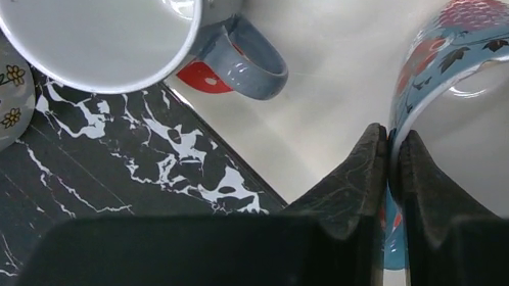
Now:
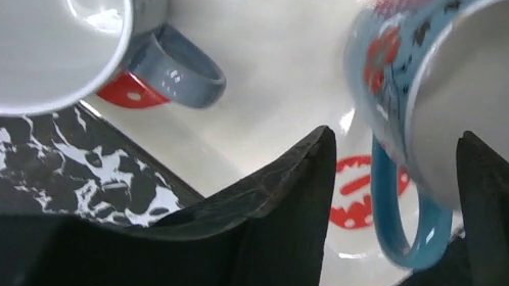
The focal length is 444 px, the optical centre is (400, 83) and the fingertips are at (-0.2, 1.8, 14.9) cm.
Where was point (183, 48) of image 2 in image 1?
[254, 39]
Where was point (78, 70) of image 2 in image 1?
[159, 55]
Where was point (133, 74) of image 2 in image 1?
[205, 62]
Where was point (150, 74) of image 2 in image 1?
[218, 63]
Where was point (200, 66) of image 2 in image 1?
[267, 59]
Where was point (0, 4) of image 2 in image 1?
out of view
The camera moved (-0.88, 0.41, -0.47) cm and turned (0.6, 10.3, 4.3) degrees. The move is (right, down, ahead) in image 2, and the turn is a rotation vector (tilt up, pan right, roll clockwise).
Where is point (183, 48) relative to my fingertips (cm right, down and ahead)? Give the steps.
Same point in image 1: (254, 39)
Lens distortion: small
Corrected for the turn = (254, 39) rotated by (-0.6, -10.3, -4.3) degrees = (156, 55)
Parallax in x = 156 − 183 = -27 px
Pixels from centre = 156 − 400 = -244 px
Depth = (focal length × move right − pixels from centre × move ahead) ÷ parallax = (444 × (-0.88) − (-244) × (-0.47)) ÷ (-27) = (-390.72 − 114.68) ÷ (-27) = -505.4 ÷ (-27) = 18.7 cm
Right of the camera = (x − centre x) × depth ÷ focal length = (183 − 400) × 18.7 ÷ 444 = -9.1 cm
Down from the camera = (y − centre y) × depth ÷ focal length = (48 − 83) × 18.7 ÷ 444 = -1.5 cm
From the fingertips = (right, down, depth) − fingertips = (-9.1, -1.5, 18.7) − (-0.2, 1.8, 14.9) = (-8.9, -3.3, 3.8) cm
Would the fingertips close on that exact spot? no
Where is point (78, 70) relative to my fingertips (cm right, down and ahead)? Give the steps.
Same point in image 1: (159, 55)
Lens distortion: too large to triangulate
Depth by eye ≈ 16.9 cm
Right of the camera ≈ -12.5 cm
Down from the camera ≈ -0.5 cm
From the fingertips = (right, down, depth) − fingertips = (-12.5, -0.5, 16.9) − (-0.2, 1.8, 14.9) = (-12.3, -2.3, 2.0) cm
Would the fingertips close on that exact spot? no
